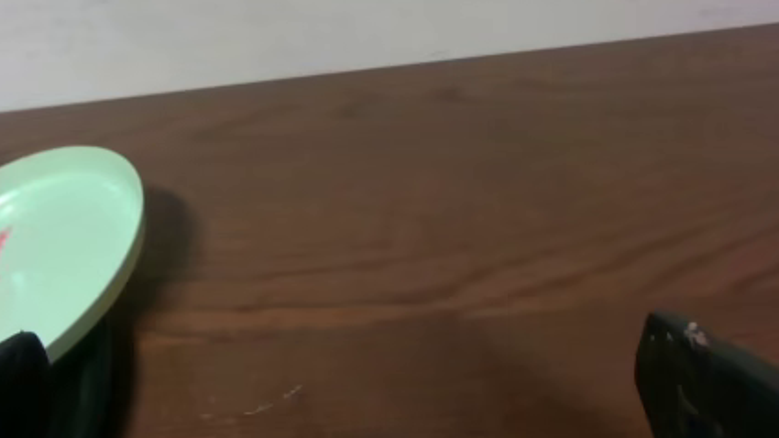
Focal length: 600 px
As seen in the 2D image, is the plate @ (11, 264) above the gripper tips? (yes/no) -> yes
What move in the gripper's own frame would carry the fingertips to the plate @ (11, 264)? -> left by 0.195m; down by 0.141m; forward by 0.229m
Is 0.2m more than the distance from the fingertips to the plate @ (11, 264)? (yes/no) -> no
